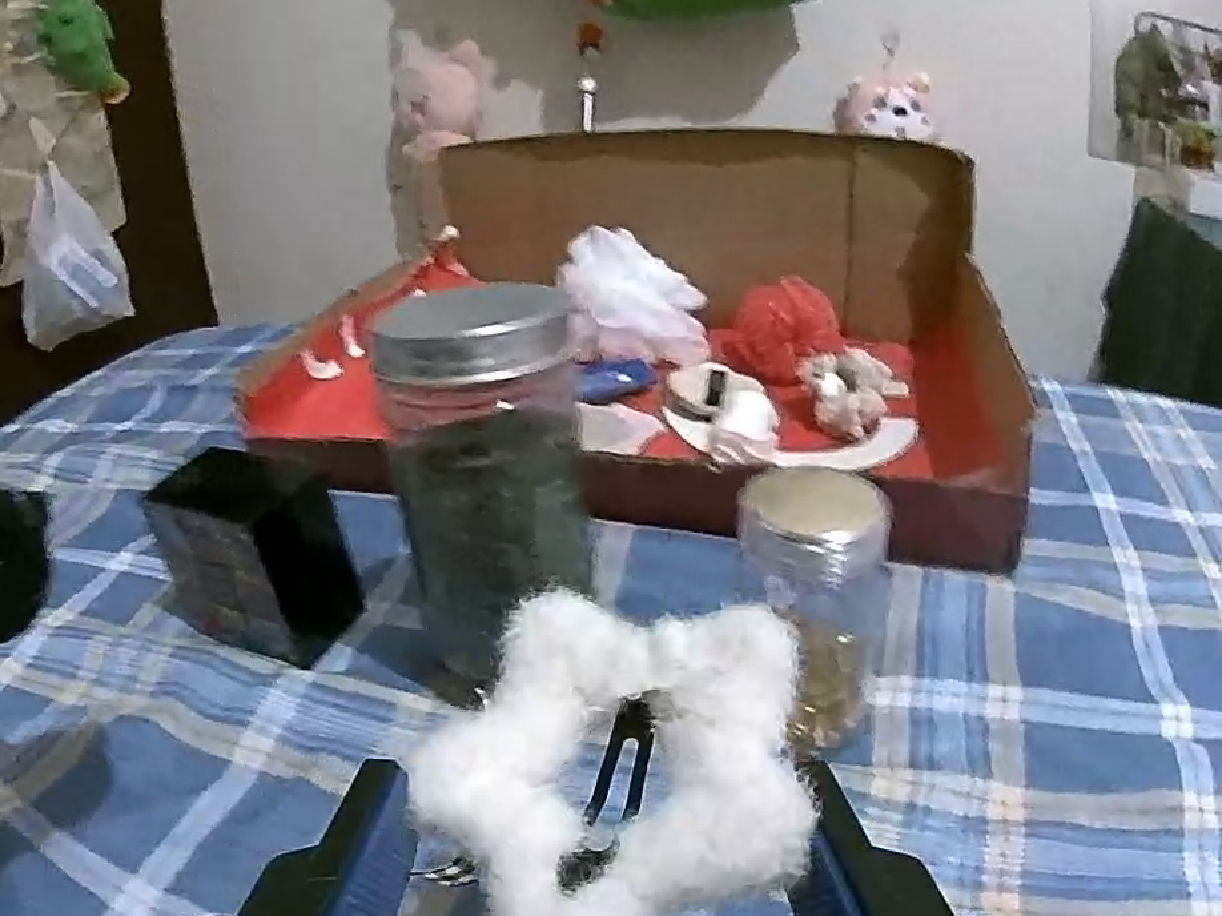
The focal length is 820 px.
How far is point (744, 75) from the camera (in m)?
1.129
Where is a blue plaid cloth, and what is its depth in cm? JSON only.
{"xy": [1221, 732], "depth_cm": 21.5}
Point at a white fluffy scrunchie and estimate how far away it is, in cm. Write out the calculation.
Position in the image: (718, 678)
Opposite edges: (454, 839), (794, 679)
Span in pixels = √((794 - 454)² + (839 - 679)²) = 376 px
Real span ≈ 5.5 cm
Depth = focal length × real span / span in pixels = 820 × 5.5 / 376 = 12.0 cm
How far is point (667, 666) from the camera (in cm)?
12.3
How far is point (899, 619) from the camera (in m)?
0.283
